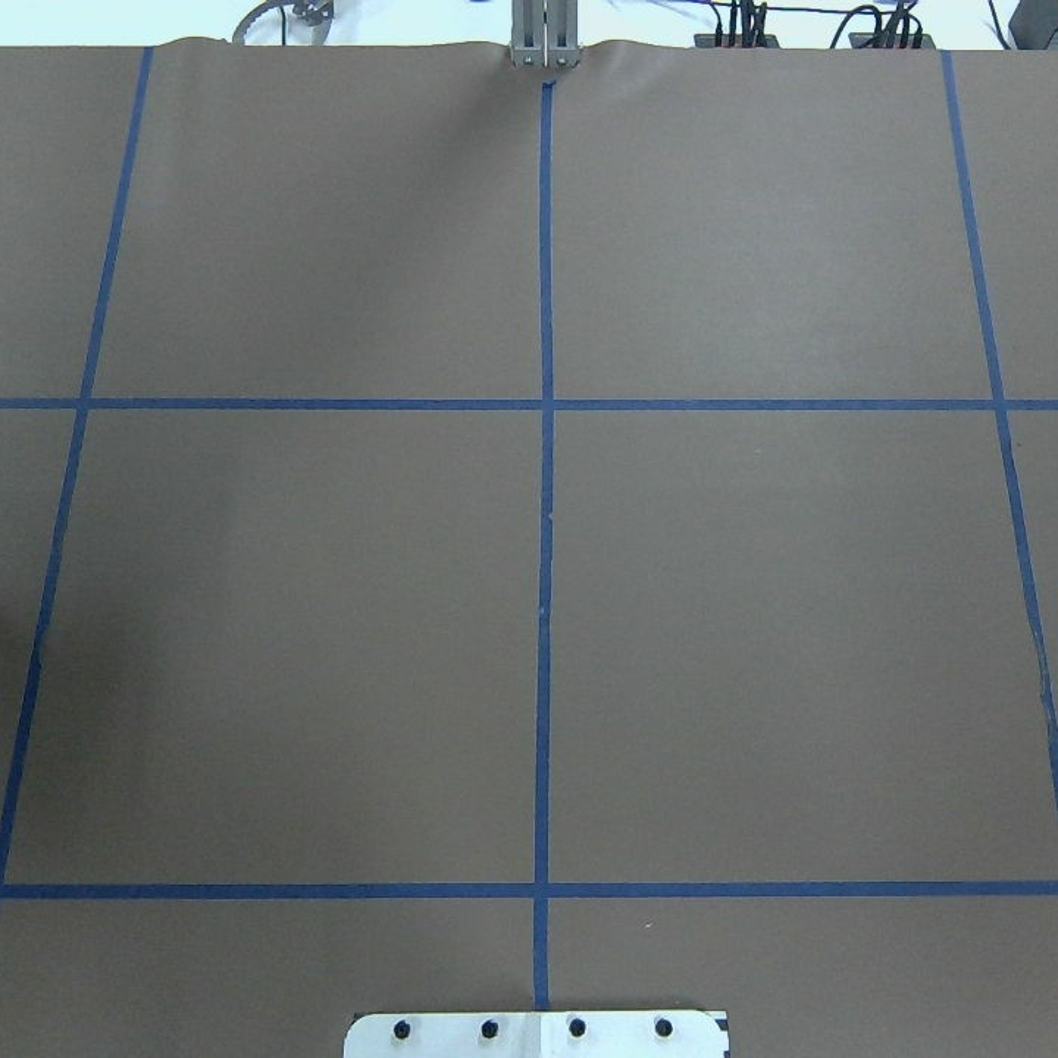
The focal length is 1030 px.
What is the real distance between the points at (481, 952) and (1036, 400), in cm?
65.3
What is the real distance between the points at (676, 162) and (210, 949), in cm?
79.2
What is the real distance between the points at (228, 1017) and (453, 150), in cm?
77.1
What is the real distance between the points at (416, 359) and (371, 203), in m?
0.175
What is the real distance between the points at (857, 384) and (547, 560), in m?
0.319
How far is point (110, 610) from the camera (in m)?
0.828
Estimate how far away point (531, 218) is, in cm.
97.2
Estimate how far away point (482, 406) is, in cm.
89.8
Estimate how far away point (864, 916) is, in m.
0.758
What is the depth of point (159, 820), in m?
0.768
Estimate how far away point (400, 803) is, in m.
0.780
